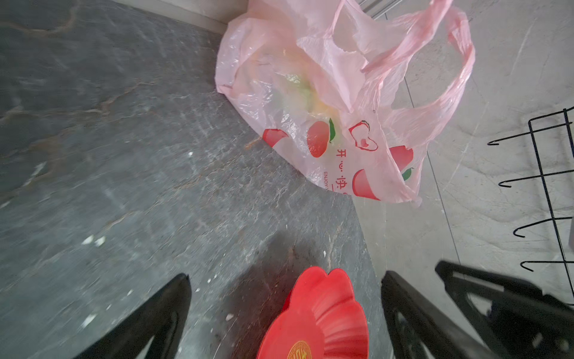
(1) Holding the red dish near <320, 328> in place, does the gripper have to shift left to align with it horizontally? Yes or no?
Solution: No
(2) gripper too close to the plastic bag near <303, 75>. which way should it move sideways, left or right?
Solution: left
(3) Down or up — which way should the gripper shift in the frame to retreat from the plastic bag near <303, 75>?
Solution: down
